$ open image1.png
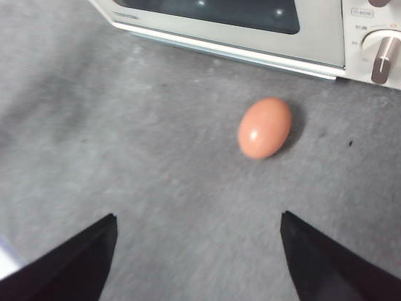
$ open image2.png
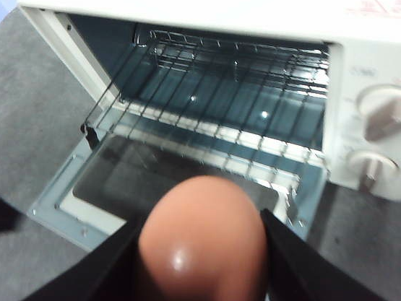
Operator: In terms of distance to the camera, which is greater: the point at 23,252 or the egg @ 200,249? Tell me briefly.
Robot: I'd go with the point at 23,252.
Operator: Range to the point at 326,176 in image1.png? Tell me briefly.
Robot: It's about 0.283 metres away.
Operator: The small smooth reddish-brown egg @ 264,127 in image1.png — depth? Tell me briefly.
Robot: That's 0.283 metres.
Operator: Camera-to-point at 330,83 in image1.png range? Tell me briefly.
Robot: Depth: 0.312 metres.
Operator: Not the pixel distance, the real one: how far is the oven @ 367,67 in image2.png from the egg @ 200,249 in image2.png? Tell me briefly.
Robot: Just about 0.153 metres.
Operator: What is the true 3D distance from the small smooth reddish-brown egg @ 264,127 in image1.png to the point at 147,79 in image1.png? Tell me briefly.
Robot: Somewhere around 0.188 metres.
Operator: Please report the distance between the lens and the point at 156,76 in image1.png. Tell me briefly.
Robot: It's 0.404 metres away.
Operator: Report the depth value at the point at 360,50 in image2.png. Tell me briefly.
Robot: I'd say 0.179 metres.
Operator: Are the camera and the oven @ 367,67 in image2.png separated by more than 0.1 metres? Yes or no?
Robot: Yes.
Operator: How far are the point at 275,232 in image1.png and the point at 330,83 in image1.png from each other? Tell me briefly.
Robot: About 0.150 metres, straight-line.
